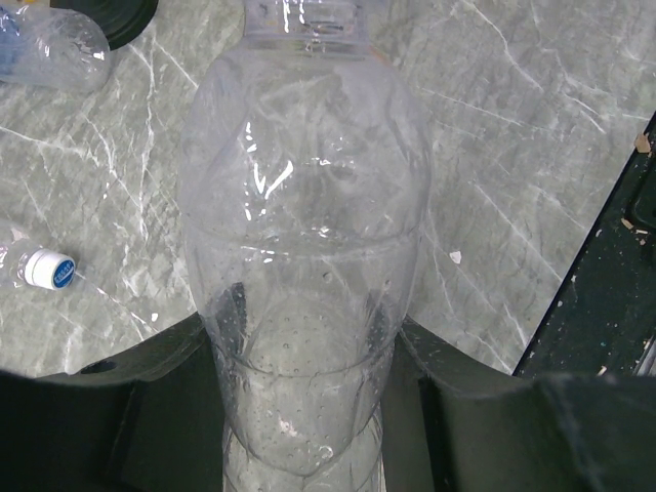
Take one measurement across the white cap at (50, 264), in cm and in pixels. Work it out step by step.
Real size ≈ 2.9 cm
Edge pixels: (45, 287), (54, 252)
Apparent size = √((54 - 45)² + (287 - 252)²) = 36 px
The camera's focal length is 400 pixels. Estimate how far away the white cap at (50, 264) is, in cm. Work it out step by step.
Distance from the camera = focal length × real size / apparent size = 400 × 2.9 / 36 = 32.2 cm
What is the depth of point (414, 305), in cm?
29.6
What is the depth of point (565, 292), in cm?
28.1
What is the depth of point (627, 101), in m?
0.30
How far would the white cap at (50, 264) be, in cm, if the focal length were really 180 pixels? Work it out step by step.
Distance from the camera = focal length × real size / apparent size = 180 × 2.9 / 36 = 14.5 cm
